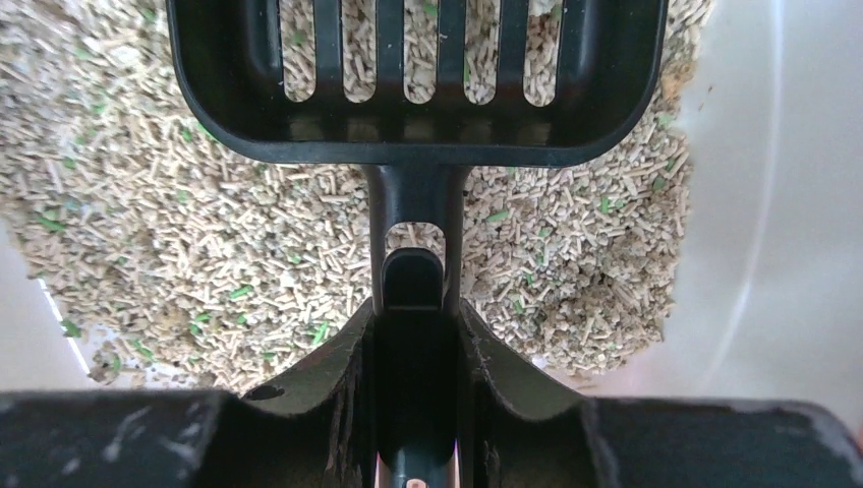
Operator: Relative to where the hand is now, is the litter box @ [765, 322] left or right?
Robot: Looks like right.
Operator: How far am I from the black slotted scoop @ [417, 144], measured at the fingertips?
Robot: The gap is 68 mm.
